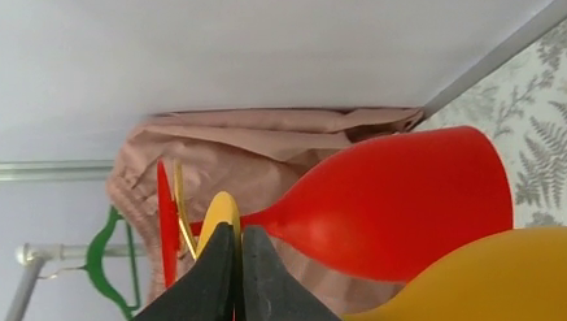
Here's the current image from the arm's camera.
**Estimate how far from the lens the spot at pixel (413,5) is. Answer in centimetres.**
I'd say 52.1 centimetres.

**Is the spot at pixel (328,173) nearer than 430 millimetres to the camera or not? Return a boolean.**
True

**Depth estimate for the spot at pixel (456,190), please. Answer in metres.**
That's 0.277 metres.

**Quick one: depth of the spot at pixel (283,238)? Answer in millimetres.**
Approximately 296 millimetres.

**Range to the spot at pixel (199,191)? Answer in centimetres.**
75.4 centimetres from the camera.

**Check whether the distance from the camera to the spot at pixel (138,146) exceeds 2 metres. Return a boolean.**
False

